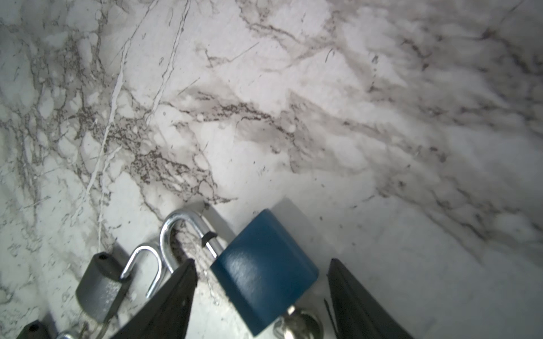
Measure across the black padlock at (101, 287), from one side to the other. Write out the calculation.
Physical size ≈ 3.2 cm
Edges: (82, 277), (123, 298)
Size in the image = √((123 − 82)² + (298 − 277)²) = 46 px
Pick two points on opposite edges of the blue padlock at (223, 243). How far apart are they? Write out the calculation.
Physical size ≈ 8.6 cm
Edges: (179, 209), (296, 300)
Size in the image = √((296 − 179)² + (300 − 209)²) = 148 px
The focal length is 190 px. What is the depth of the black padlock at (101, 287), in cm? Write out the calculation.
Distance = focal length × physical size / size in the image = 190 × 3.2 / 46 = 13.2 cm
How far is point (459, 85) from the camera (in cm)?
9.3
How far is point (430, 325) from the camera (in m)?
0.08
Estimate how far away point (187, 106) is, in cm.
14.0
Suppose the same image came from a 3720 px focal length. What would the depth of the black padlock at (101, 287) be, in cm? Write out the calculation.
Distance = focal length × physical size / size in the image = 3720 × 3.2 / 46 = 258.8 cm
